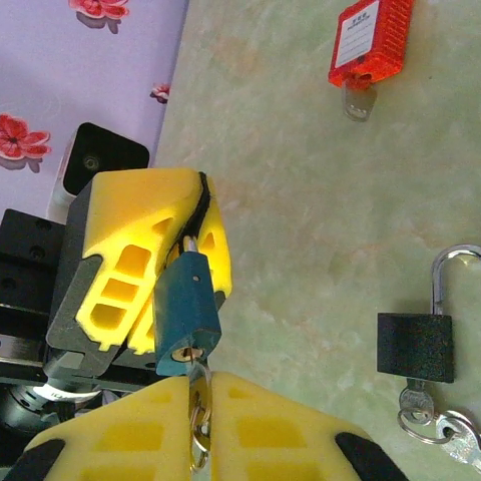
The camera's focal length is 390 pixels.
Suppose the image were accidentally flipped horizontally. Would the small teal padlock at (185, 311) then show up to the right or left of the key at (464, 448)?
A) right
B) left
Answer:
A
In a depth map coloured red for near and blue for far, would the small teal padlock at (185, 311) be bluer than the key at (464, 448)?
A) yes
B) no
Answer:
B
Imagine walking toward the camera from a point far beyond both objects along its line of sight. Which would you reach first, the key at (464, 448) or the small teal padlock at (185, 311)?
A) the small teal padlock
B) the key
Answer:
B
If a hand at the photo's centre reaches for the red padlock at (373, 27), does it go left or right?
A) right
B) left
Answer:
A
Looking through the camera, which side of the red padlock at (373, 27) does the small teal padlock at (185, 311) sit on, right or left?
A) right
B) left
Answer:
B
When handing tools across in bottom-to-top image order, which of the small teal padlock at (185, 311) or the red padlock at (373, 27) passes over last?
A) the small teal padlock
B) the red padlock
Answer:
B
